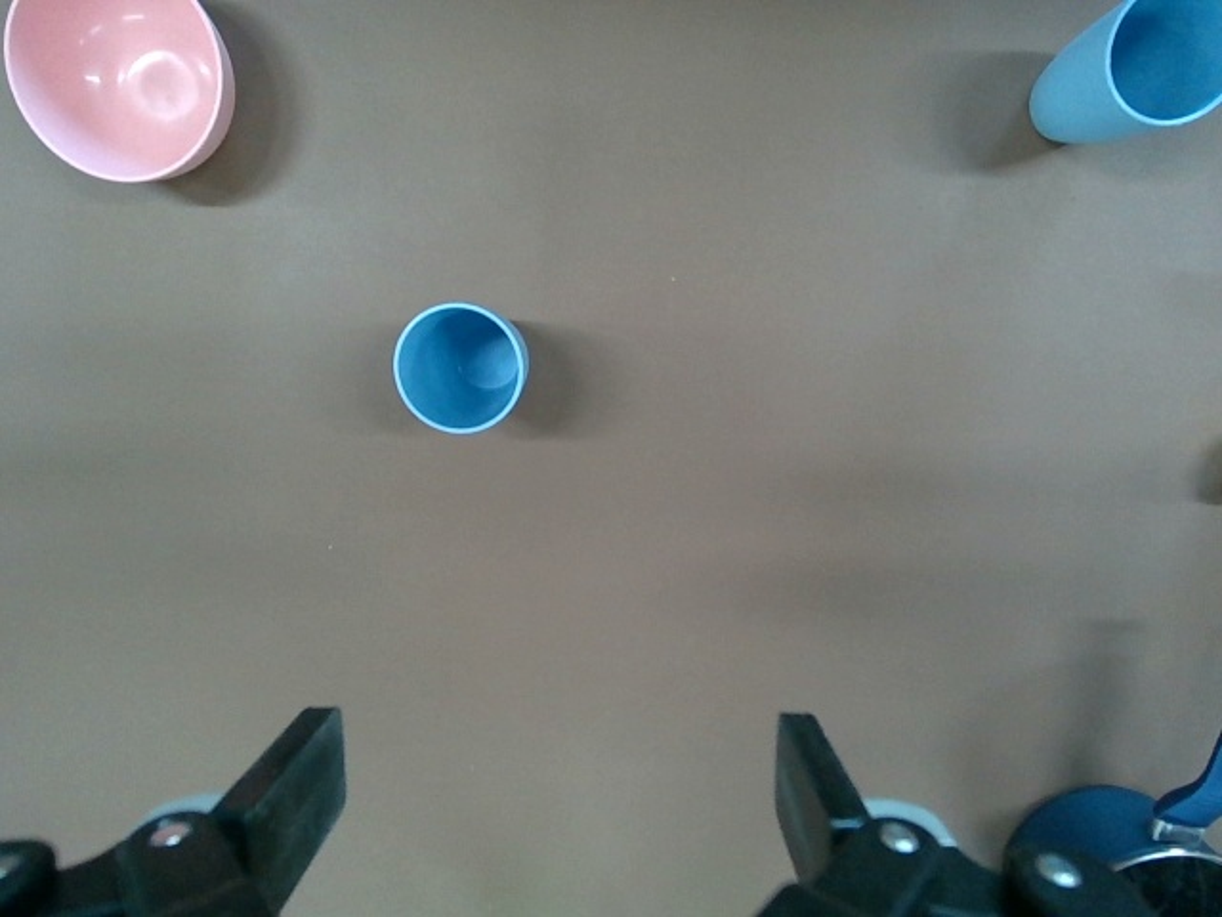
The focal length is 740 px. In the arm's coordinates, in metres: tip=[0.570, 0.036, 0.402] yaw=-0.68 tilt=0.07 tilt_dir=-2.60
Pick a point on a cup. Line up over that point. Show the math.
Cup: pixel (461, 358)
Going straight down, the gripper lands at: (608, 445)
Offset right in the image: about -0.108 m
Offset up in the image: about 0.067 m
Image right, in the arm's axes = (cos(yaw), sin(yaw)) = (cos(-0.68), sin(-0.68)) = (0.778, -0.629)
Image up, in the arm's axes = (-sin(yaw), cos(yaw)) = (0.629, 0.778)
Move = offset right * image right + offset up * image up = -0.108 * (0.778, -0.629) + 0.067 * (0.629, 0.778) = (-0.042, 0.120) m
Target = tip + move = (0.570, 0.036) + (-0.042, 0.120) = (0.528, 0.156) m
Length of the move = sqrt((-0.042)^2 + 0.120^2) = 0.127 m
Already lined up (within 0.02 m)? 0.127 >= 0.02, so no
